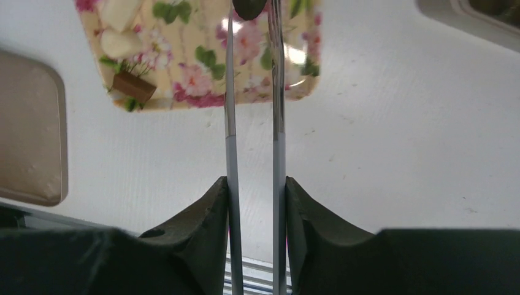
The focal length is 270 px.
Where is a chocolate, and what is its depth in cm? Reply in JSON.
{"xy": [134, 87], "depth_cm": 25.6}
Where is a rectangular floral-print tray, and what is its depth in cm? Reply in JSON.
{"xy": [179, 27], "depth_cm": 24.6}
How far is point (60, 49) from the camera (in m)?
0.263
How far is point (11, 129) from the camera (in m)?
0.301
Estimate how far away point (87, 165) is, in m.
0.323
